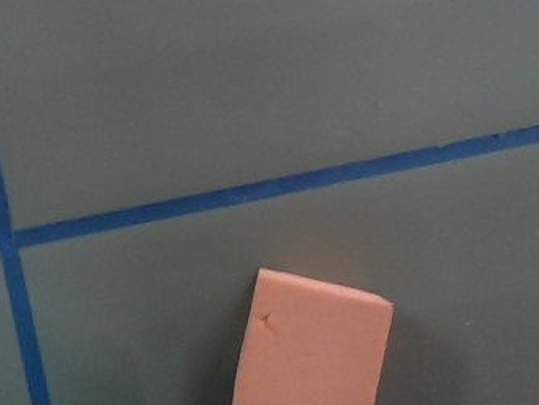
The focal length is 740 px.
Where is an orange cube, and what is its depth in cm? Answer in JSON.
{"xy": [317, 335], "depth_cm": 33.7}
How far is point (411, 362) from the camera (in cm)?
39.6
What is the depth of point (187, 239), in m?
0.392
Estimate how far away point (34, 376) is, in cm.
38.6
